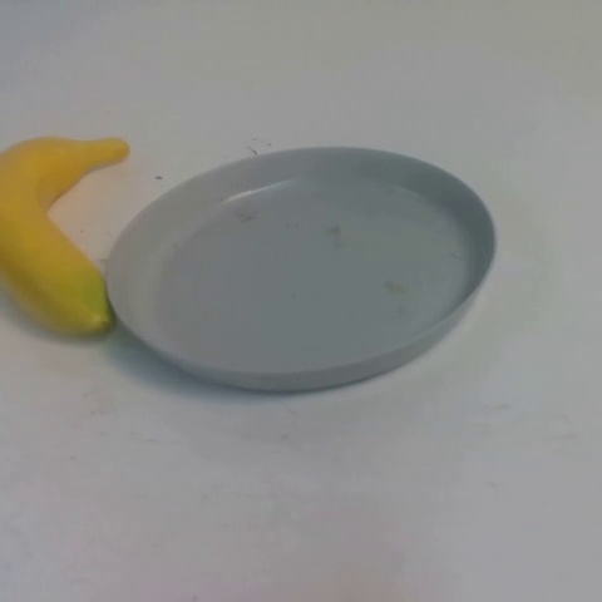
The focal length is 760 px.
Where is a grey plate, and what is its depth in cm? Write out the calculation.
Pixel: (307, 269)
Edge pixels: (110, 293), (494, 245)
Size in the image = √((494 - 110)² + (293 - 245)²) = 387 px
Physical size ≈ 19.2 cm
Distance from the camera = focal length × physical size / size in the image = 760 × 19.2 / 387 = 37.7 cm
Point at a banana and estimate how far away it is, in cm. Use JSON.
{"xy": [48, 276], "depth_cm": 35.0}
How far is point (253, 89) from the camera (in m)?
0.57
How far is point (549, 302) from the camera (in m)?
0.38
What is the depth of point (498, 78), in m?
0.58
